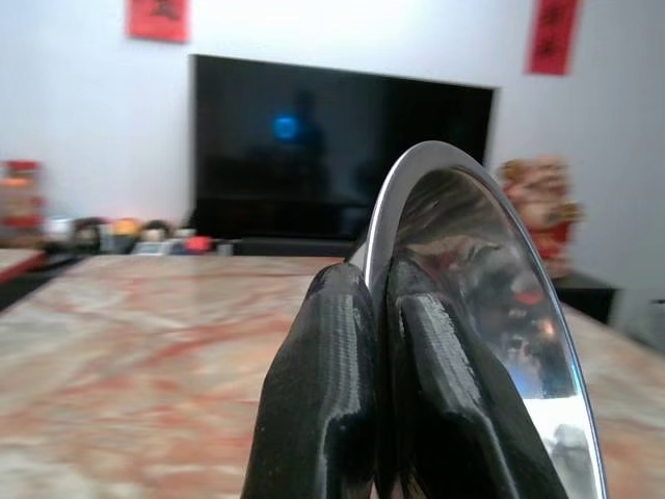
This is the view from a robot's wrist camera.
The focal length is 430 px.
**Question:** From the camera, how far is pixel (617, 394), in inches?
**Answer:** about 18.3 inches

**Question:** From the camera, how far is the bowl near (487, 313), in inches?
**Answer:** about 7.8 inches

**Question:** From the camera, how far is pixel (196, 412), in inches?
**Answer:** about 14.8 inches

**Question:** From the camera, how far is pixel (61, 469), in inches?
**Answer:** about 11.9 inches

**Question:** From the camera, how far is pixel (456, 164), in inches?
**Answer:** about 5.9 inches

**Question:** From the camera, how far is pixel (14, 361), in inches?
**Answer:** about 17.3 inches

